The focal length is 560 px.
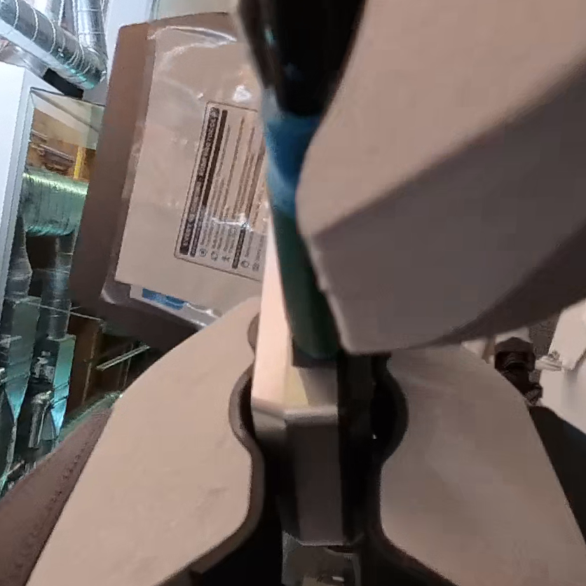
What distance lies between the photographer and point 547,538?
0.067m

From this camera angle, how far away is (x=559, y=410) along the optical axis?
49.8cm

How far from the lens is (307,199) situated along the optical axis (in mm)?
47

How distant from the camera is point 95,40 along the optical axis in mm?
3517

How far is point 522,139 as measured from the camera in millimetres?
27

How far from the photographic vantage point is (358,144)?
39mm

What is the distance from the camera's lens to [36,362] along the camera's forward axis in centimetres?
437.2
